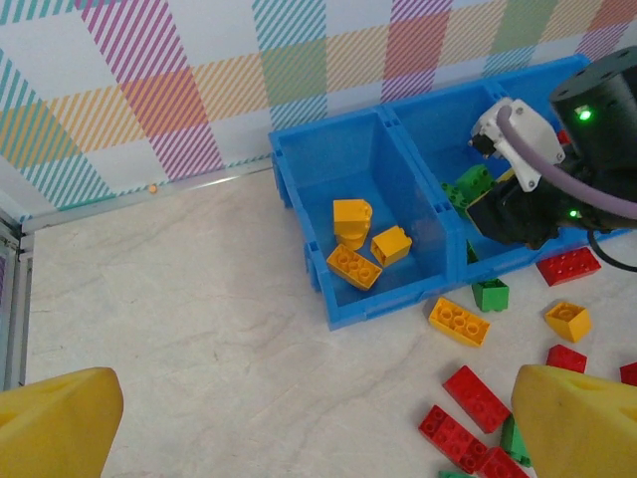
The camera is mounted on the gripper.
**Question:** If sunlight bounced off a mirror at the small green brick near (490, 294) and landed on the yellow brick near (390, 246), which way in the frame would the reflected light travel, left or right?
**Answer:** left

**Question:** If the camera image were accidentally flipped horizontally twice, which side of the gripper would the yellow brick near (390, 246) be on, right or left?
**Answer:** right

